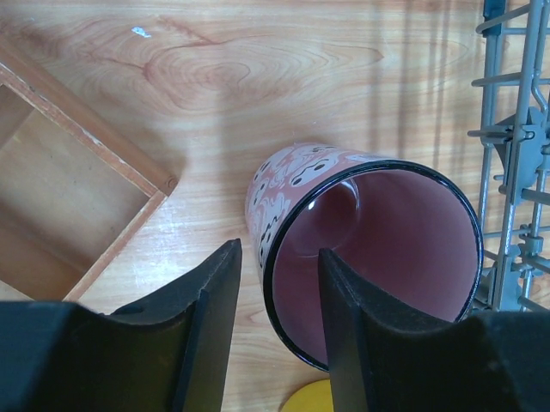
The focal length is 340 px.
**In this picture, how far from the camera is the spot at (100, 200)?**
21.0 centimetres.

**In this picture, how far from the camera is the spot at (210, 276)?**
10.0 centimetres.

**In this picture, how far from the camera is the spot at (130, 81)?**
19.9 centimetres.

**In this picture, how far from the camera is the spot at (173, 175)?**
21.7 centimetres.

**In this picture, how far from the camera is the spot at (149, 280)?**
23.2 centimetres.

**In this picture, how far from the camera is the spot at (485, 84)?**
18.8 centimetres.

